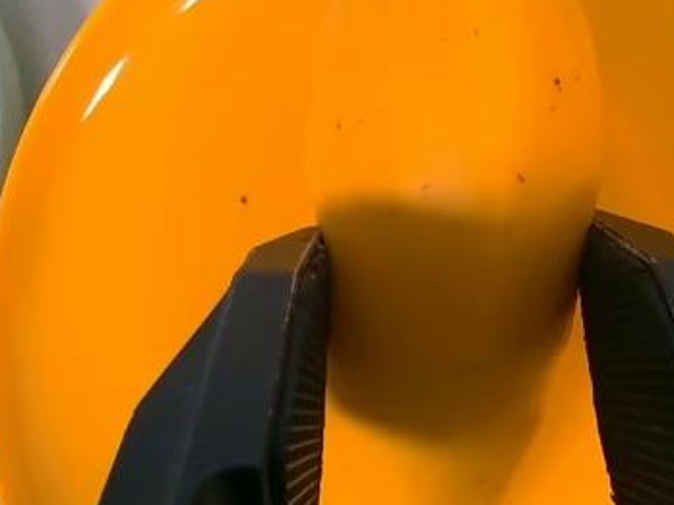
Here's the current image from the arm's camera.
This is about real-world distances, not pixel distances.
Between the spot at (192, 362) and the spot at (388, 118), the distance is 34 mm.
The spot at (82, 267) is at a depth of 194 mm.
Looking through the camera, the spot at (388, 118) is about 85 mm away.
